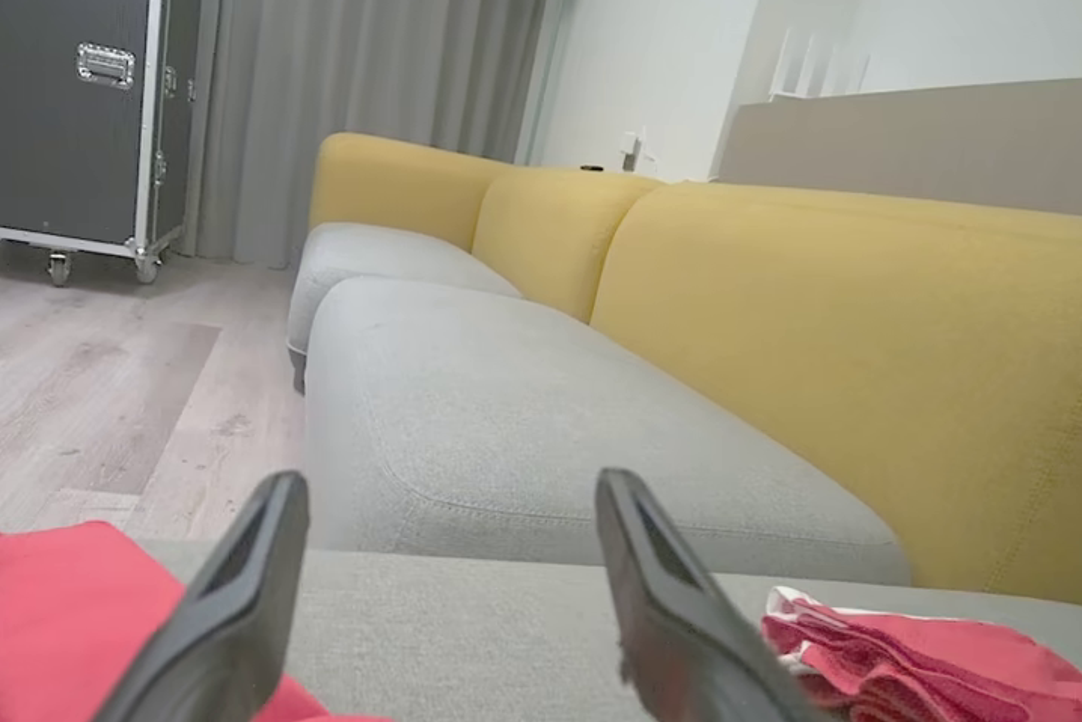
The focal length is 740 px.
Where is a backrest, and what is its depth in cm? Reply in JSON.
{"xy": [1025, 367], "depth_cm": 69.4}
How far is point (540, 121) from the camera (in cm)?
320.6
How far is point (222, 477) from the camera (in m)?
1.30
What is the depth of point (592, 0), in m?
2.78
